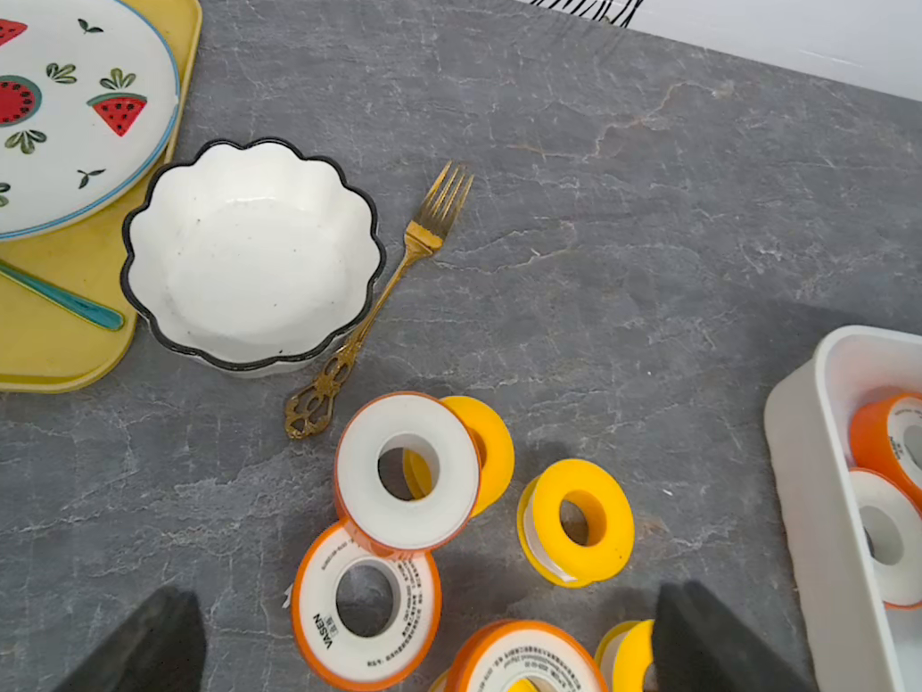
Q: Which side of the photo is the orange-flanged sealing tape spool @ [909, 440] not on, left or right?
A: left
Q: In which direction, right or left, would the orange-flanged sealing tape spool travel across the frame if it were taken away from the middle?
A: right
